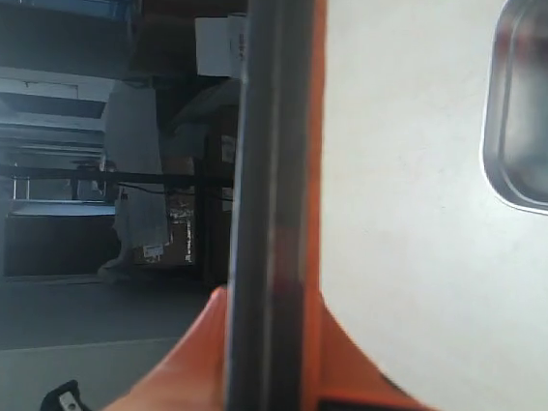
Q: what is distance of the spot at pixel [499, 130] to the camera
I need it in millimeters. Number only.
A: 328
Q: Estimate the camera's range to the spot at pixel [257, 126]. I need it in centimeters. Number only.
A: 6.8
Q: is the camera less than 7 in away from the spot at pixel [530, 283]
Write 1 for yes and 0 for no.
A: 0
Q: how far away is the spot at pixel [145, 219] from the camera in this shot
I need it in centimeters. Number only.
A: 181.1
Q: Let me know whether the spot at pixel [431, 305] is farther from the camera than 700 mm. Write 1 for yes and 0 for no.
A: 0
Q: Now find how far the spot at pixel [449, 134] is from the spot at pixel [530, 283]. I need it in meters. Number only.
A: 0.152
